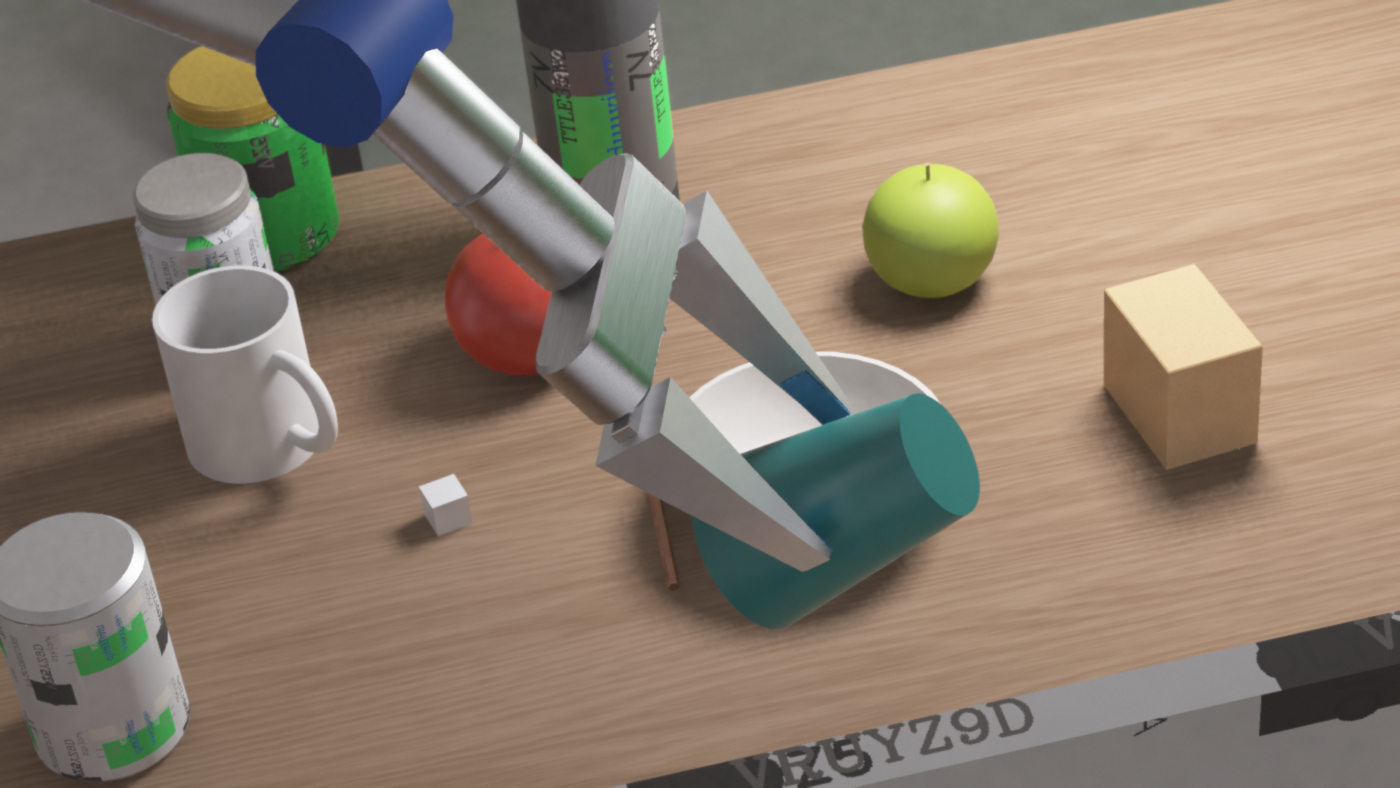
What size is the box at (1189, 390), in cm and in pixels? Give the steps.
Physical span: about 9.6 cm
Edges: (1157, 275), (1208, 456)
Span in pixels = sqrt((1208 - 1157)^2 + (456 - 275)^2) = 188 px
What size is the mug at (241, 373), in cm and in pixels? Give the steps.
Physical span: about 11.4 cm
Edges: (207, 270), (275, 476)
Span in pixels = sqrt((275 - 207)^2 + (476 - 270)^2) = 217 px
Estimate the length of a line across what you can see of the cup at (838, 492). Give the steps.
Physical span: about 12.4 cm
Edges: (710, 573), (955, 420)
Span in pixels = sqrt((955 - 710)^2 + (573 - 420)^2) = 289 px
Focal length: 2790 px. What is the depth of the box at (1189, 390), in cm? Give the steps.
Depth = focal length * physical span / span in pixels = 2790 * 9.6 / 188 = 142.5 cm
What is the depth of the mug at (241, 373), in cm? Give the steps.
Depth = focal length * physical span / span in pixels = 2790 * 11.4 / 217 = 146.6 cm
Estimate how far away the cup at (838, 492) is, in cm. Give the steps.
Depth = focal length * physical span / span in pixels = 2790 * 12.4 / 289 = 119.7 cm
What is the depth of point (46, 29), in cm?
353.2
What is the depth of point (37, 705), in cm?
127.6
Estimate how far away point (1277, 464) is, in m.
1.408
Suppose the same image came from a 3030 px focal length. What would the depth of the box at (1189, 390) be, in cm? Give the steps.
Depth = focal length * physical span / span in pixels = 3030 * 9.6 / 188 = 154.7 cm
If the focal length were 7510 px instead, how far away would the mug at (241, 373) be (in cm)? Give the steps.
Depth = focal length * physical span / span in pixels = 7510 * 11.4 / 217 = 394.5 cm
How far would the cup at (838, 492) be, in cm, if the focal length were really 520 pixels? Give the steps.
Depth = focal length * physical span / span in pixels = 520 * 12.4 / 289 = 22.3 cm
